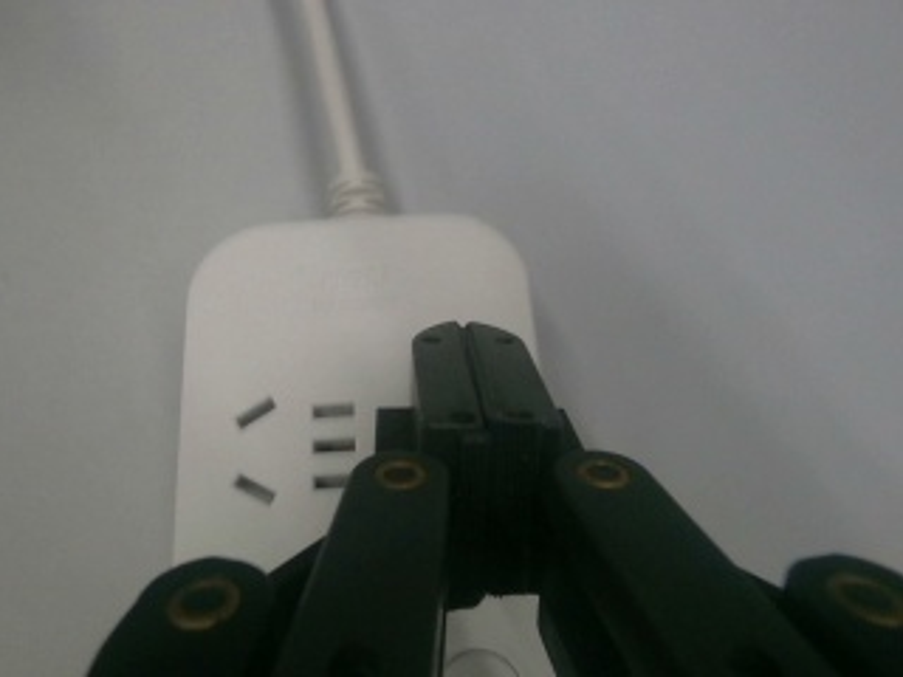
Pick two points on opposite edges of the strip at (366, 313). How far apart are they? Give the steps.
Physical size ≈ 7.5 cm
Edges: (178, 465), (479, 222)
Apparent size = √((479 - 178)² + (465 - 222)²) = 387 px
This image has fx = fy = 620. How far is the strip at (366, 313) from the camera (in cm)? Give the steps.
Depth = focal length × physical size / apparent size = 620 × 7.5 / 387 = 12.0 cm
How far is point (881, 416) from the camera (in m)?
0.145
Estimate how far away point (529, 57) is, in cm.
18.1
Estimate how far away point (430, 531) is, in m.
0.061
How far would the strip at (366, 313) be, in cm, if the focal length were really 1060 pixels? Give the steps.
Depth = focal length × physical size / apparent size = 1060 × 7.5 / 387 = 20.5 cm
